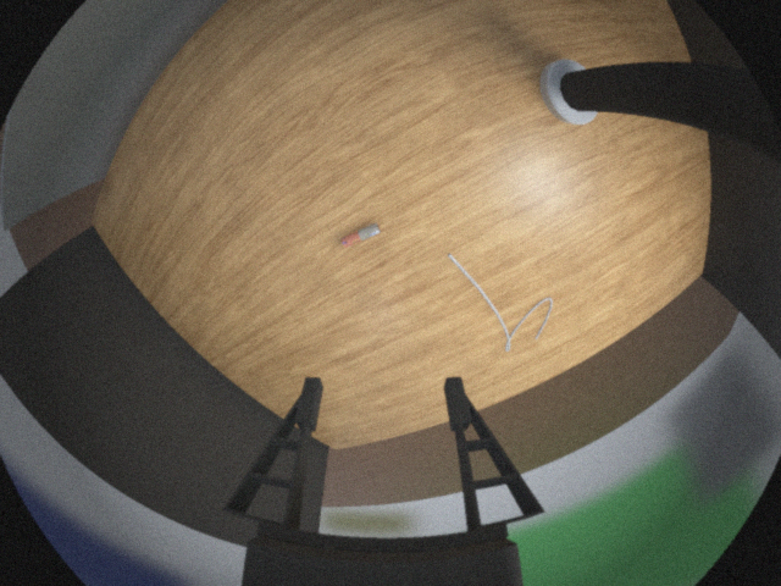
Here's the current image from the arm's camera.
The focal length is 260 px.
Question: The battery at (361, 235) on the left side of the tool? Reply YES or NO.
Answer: YES

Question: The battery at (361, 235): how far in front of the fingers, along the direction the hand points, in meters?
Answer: roughly 0.222 m

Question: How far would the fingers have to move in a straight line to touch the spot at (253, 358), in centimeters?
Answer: roughly 44.2 cm

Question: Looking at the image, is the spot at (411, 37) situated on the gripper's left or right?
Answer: right

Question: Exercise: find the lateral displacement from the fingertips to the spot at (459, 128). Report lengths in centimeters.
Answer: right 8.6 cm

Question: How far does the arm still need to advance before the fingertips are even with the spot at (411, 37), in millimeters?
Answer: roughly 242 mm

